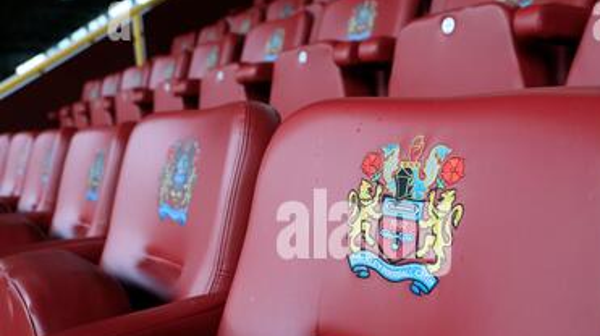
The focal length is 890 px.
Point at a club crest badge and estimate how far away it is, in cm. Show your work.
Position in the image: (406, 215)
Edge pixels: (392, 281), (422, 136)
Apparent span = √((422 − 392)² + (281 − 136)²) = 148 px
Real span ≈ 15.8 cm
Depth = focal length × real span ÷ apparent span = 890 × 15.8 ÷ 148 = 95.0 cm
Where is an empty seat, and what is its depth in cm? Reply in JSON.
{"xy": [421, 299], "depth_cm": 91.4}
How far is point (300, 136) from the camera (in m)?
1.136
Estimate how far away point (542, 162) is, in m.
0.828
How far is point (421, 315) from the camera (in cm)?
91.0
